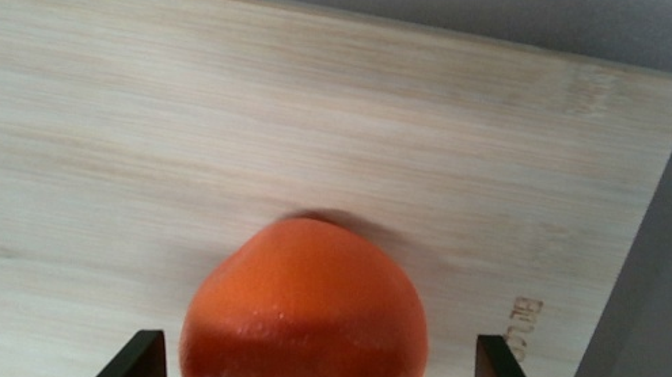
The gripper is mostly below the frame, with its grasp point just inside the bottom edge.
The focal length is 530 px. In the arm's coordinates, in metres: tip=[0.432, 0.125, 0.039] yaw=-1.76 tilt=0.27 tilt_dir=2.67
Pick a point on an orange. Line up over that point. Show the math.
Orange: at (306, 345)
Going straight down, the gripper lands at: (321, 363)
Offset right in the image: about 0.000 m
Offset up in the image: about 0.023 m
Image right, in the arm's axes = (cos(yaw), sin(yaw)) = (cos(-1.76), sin(-1.76)) = (-0.188, -0.982)
Image up, in the arm's axes = (-sin(yaw), cos(yaw)) = (0.982, -0.188)
Move = offset right * image right + offset up * image up = 0.000 * (-0.188, -0.982) + 0.023 * (0.982, -0.188) = (0.023, -0.004) m
Goal = tip + move = (0.432, 0.125) + (0.023, -0.004) = (0.455, 0.121) m
Distance to move = sqrt(0.023^2 + (-0.004)^2) = 0.023 m
Lined up before the move (within 0.02 m)? 0.023 >= 0.02, so no
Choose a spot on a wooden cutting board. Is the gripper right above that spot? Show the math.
Wooden cutting board: at (116, 125)
Going straight down, the gripper lands at: (321, 363)
Offset right in the image: about -0.070 m
Offset up in the image: about 0.069 m
Image right, in the arm's axes = (cos(yaw), sin(yaw)) = (cos(-1.76), sin(-1.76)) = (-0.188, -0.982)
Image up, in the arm's axes = (-sin(yaw), cos(yaw)) = (0.982, -0.188)
Move = offset right * image right + offset up * image up = -0.070 * (-0.188, -0.982) + 0.069 * (0.982, -0.188) = (0.081, 0.056) m
Goal = tip + move = (0.432, 0.125) + (0.081, 0.056) = (0.513, 0.181) m
Distance to move = sqrt(0.081^2 + 0.056^2) = 0.098 m
Lined up (within 0.02 m)? 0.098 >= 0.02, so no
